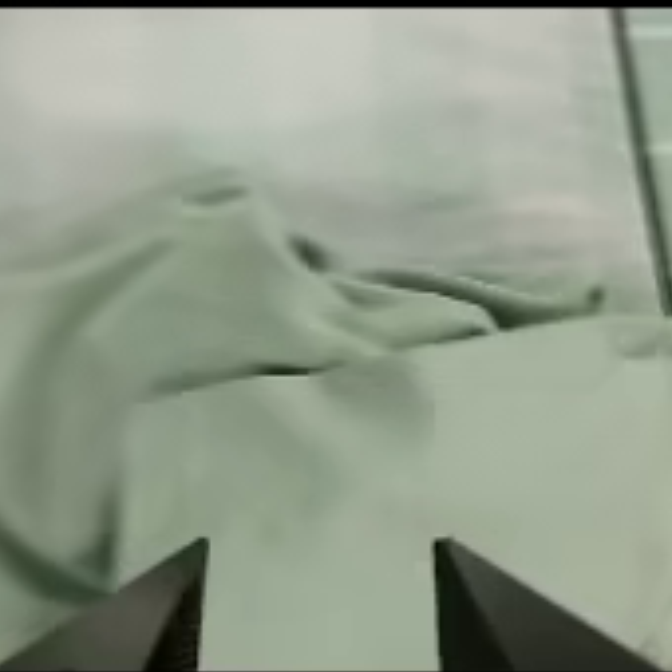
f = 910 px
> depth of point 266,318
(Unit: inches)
About 12.5in.
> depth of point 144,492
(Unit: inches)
About 11.6in.
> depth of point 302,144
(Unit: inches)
About 13.7in.
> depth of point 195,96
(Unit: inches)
About 13.3in.
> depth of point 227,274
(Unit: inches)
About 12.5in.
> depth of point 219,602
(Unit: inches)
About 11.7in.
